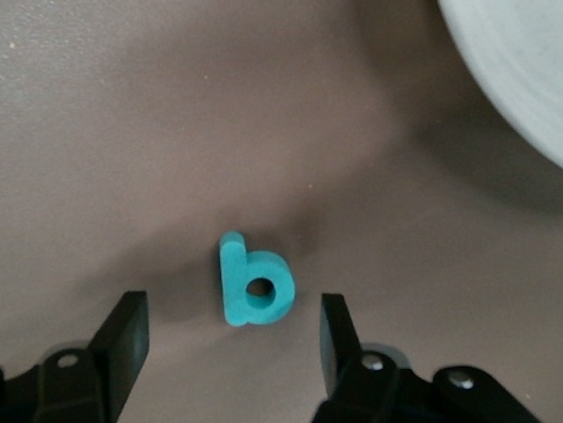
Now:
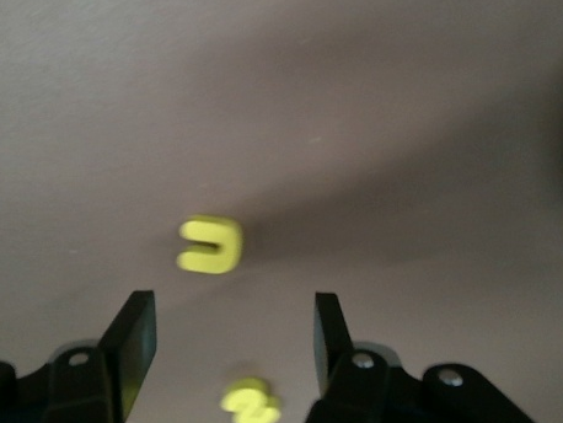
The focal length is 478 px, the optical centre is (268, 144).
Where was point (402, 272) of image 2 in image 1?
[179, 217]
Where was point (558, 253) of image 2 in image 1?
[376, 165]
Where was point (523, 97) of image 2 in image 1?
out of view
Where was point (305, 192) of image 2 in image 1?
[22, 123]
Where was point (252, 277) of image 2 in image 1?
out of view
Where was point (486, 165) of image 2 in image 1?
[256, 56]
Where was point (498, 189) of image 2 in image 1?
[279, 88]
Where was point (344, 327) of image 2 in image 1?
on the gripper
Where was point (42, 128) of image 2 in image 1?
out of view
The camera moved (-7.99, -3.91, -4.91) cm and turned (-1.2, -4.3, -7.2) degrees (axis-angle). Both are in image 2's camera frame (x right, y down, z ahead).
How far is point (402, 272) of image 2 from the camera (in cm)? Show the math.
In image 1: (179, 217)
Lens distortion: small
Corrected for the turn = (179, 217) rotated by (1.2, 4.3, 7.2) degrees = (208, 197)
Shift in x = 208 - 402 = -194 px
Pixels from centre = 208 - 268 = -60 px
Depth = (focal length * move right - pixels from centre * move ahead) / shift = (478 * (-7.99) - (-60) * (-4.91)) / (-194) = (-3819.22 - 294.6) / (-194) = -4113.82 / (-194) = 21.2 cm
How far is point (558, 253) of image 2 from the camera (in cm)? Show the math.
In image 1: (376, 165)
Lens distortion: small
Corrected for the turn = (376, 165) rotated by (1.2, 4.3, 7.2) degrees = (411, 171)
Shift in x = 411 - 558 = -147 px
Pixels from centre = 411 - 268 = 143 px
Depth = (focal length * move right - pixels from centre * move ahead) / shift = (478 * (-7.99) - 143 * (-4.91)) / (-147) = (-3819.22 - (-702.13)) / (-147) = -3117.09 / (-147) = 21.2 cm
